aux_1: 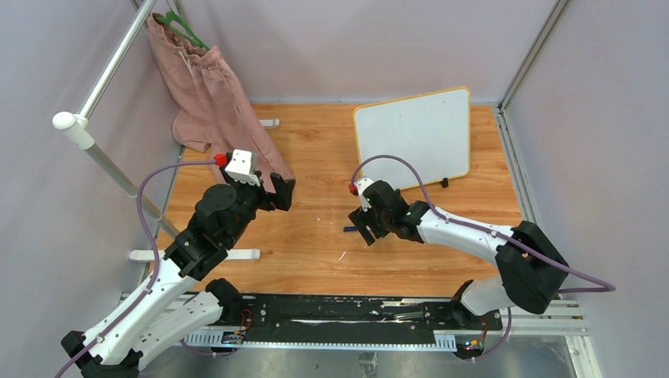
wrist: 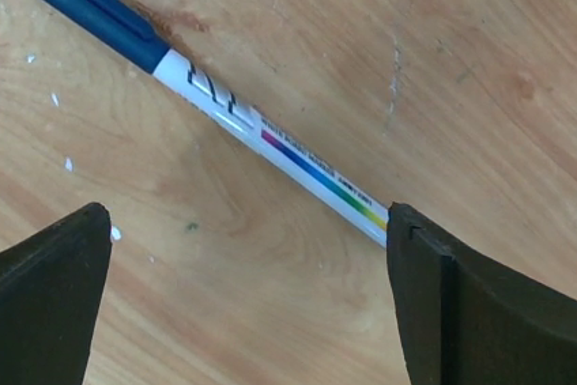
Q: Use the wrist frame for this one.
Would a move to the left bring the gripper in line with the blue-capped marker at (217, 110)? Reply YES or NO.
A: YES
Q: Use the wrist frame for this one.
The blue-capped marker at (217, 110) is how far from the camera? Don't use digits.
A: seventeen centimetres
